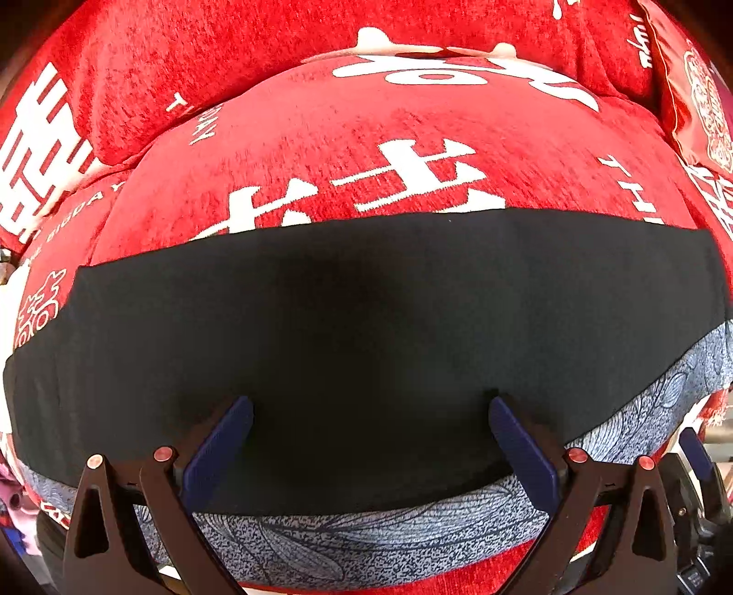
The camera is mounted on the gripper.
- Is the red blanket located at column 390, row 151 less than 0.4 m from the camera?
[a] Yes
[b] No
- a
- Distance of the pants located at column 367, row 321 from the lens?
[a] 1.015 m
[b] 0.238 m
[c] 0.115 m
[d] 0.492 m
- c
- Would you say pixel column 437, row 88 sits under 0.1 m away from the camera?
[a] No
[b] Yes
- a
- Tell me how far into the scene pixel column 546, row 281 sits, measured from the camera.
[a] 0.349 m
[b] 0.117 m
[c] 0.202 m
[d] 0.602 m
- b
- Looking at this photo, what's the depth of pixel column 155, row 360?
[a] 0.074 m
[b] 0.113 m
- b
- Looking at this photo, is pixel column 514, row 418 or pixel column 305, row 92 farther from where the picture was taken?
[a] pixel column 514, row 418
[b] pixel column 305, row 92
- b
